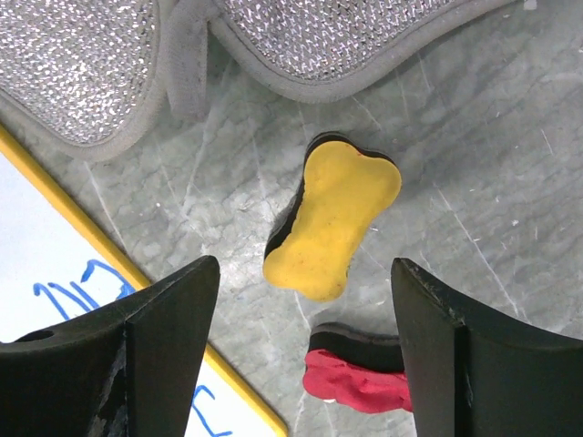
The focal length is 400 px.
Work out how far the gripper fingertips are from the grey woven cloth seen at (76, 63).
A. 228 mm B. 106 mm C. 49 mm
B
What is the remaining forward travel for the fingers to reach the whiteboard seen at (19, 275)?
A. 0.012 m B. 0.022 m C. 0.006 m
B
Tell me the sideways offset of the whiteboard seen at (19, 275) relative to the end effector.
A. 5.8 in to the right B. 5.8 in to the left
B
